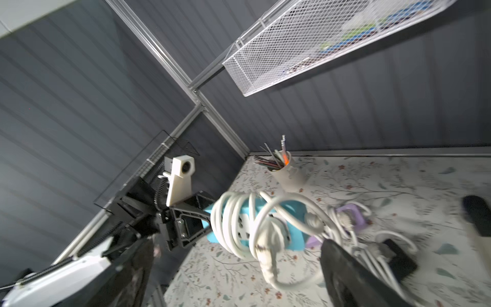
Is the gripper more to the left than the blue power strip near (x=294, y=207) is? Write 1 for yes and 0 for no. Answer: 1
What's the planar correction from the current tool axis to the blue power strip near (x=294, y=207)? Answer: It's 5.8 centimeters to the right and 4.3 centimeters down in the gripper's frame.
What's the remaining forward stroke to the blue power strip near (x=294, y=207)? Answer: Something like 7.5 centimeters.
